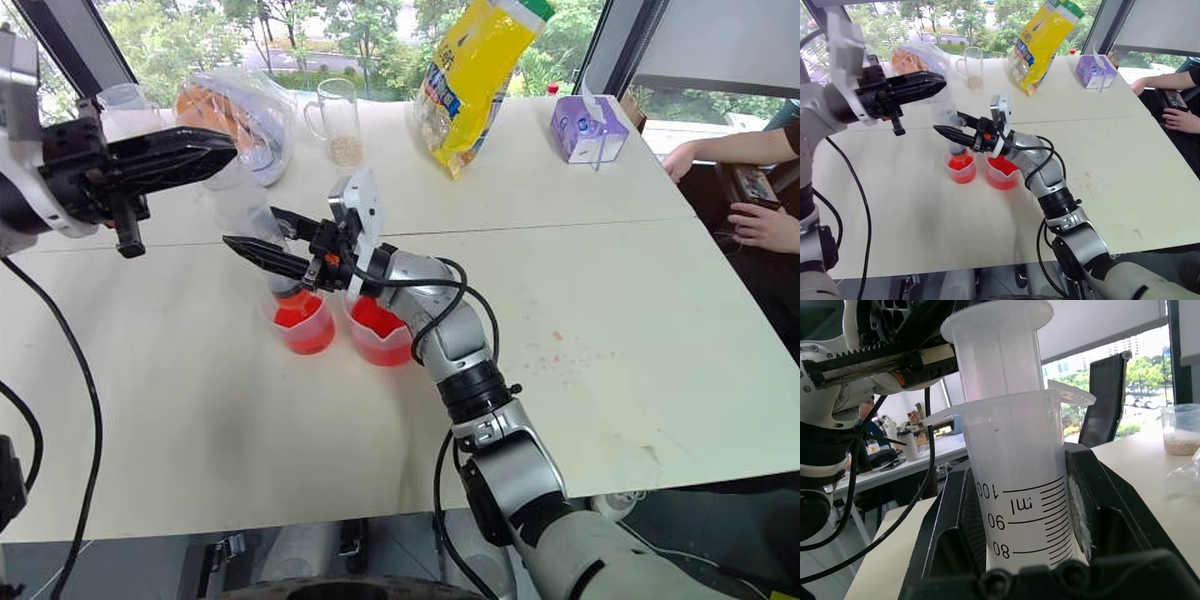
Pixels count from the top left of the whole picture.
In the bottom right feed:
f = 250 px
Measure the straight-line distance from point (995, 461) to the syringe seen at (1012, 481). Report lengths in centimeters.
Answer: 0.8 centimeters
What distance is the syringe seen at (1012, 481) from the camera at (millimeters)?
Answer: 75 millimeters
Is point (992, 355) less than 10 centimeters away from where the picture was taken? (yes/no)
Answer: Yes
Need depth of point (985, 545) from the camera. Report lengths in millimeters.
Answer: 83 millimeters
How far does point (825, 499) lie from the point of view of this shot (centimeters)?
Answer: 23.4 centimeters
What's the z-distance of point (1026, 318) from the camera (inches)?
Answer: 2.9 inches
